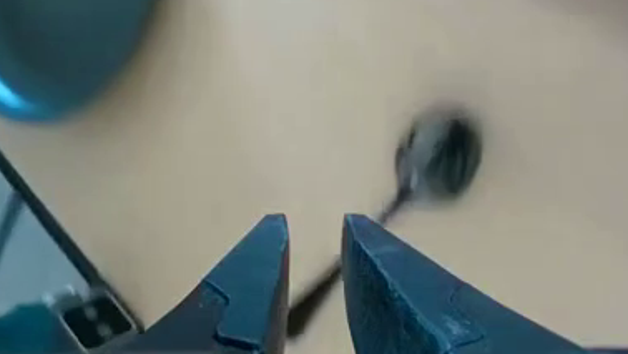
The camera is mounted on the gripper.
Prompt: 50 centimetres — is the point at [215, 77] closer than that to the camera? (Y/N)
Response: Y

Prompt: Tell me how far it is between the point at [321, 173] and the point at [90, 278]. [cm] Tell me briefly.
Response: roughly 22.3 centimetres

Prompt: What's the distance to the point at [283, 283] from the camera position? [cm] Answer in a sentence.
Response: The point at [283, 283] sits about 8.3 centimetres away.

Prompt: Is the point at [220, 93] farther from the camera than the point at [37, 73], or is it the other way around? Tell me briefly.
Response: Looks like the point at [37, 73].

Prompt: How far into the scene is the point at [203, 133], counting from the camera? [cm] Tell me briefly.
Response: Depth: 34.3 centimetres.

